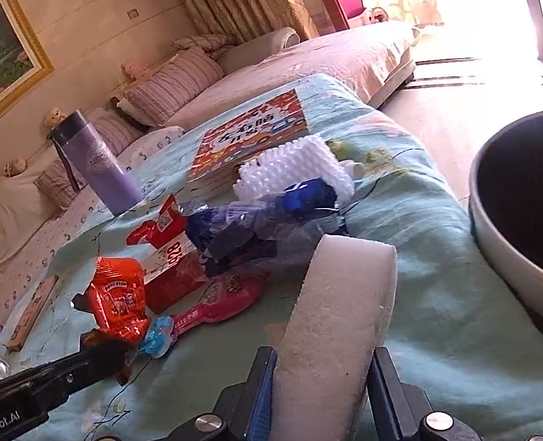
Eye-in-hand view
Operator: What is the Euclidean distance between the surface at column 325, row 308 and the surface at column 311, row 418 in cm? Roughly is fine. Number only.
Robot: 3
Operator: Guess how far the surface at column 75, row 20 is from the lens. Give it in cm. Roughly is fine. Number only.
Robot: 197
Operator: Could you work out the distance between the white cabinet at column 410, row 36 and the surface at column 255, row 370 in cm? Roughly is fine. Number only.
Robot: White cabinet not found.
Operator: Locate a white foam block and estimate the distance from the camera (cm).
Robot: column 340, row 331, 10 centimeters
